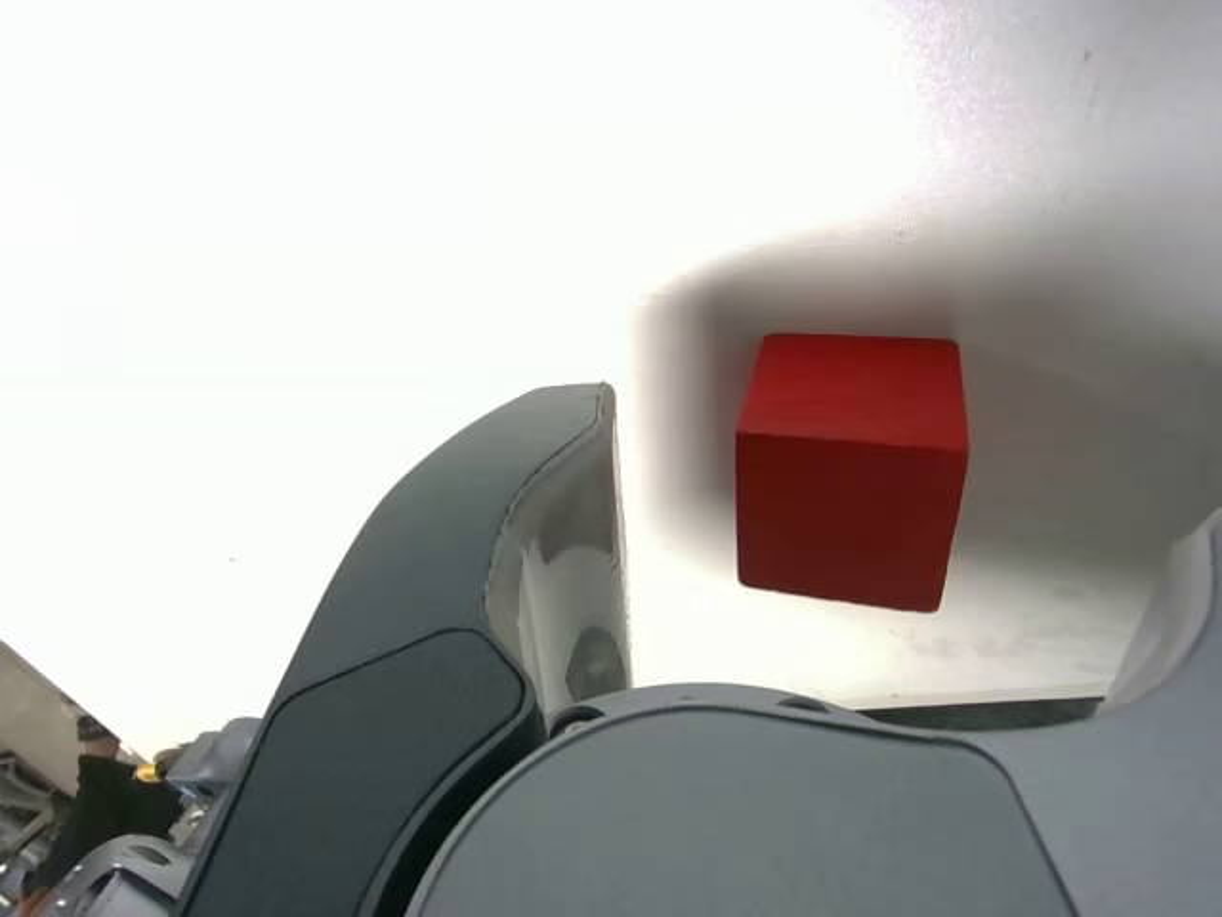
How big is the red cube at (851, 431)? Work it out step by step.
True span ≈ 5.4 cm
Edges: (846, 600), (855, 336)
Span in the image = √((855 − 846)² + (600 − 336)²) = 264 px
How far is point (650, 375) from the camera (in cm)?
18.2
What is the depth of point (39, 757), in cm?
299.0
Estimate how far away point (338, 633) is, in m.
0.077
